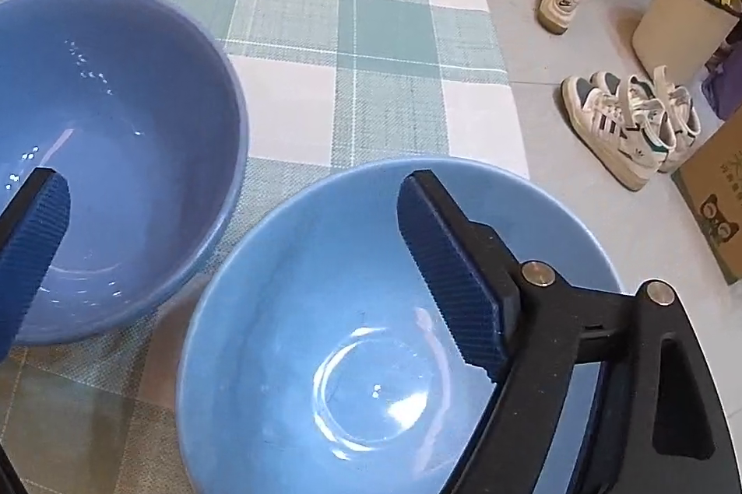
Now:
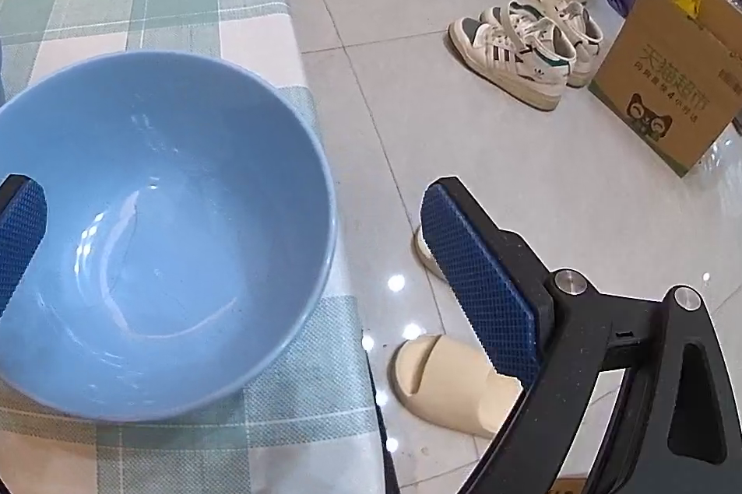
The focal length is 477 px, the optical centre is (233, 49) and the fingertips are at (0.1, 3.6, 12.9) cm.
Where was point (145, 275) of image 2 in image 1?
[362, 396]
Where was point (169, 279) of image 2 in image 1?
[386, 400]
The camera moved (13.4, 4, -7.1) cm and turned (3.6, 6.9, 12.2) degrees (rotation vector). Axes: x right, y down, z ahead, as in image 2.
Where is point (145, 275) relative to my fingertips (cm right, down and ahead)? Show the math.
Match in image 1: (362, 396)
Lens distortion: too large to triangulate
Estimated depth ≈ 24.8 cm
Right of the camera ≈ -5.0 cm
Down from the camera ≈ 12.9 cm
From the fingertips = (right, down, depth) − fingertips = (-5.0, 12.9, 24.8) − (0.1, 3.6, 12.9) = (-5.1, 9.3, 11.9) cm
Between the fingers? no
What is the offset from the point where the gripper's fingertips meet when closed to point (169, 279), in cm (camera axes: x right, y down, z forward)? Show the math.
Match in image 1: (386, 400)
Lens distortion: too large to triangulate
Estimated depth ≈ 24.5 cm
Right of the camera ≈ -3.6 cm
Down from the camera ≈ 13.0 cm
From the fingertips = (right, down, depth) − fingertips = (-3.6, 13.0, 24.5) − (0.1, 3.6, 12.9) = (-3.7, 9.4, 11.6) cm
Between the fingers? no
